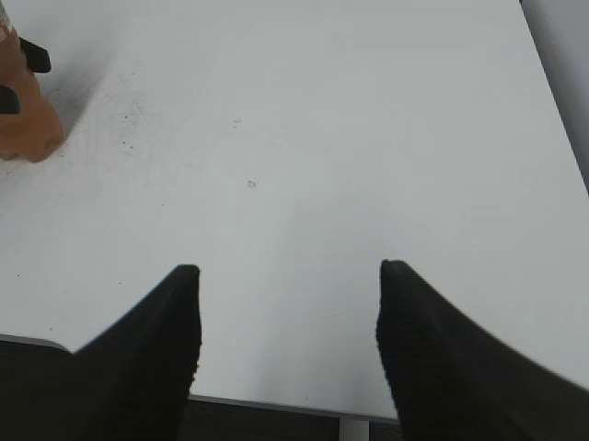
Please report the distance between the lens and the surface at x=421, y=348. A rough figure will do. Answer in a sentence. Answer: It's roughly 9 centimeters from the lens.
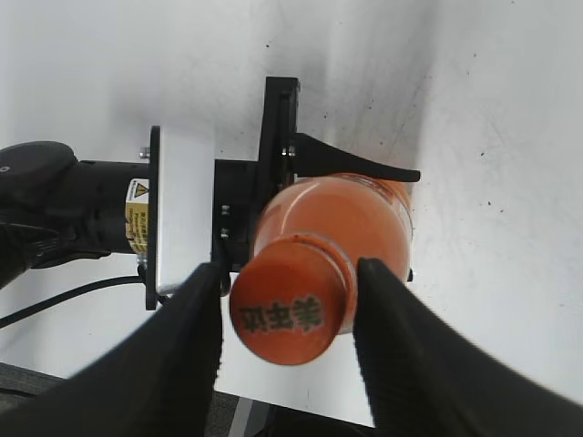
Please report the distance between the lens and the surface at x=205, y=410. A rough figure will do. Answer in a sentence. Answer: It's roughly 10 centimeters from the lens.
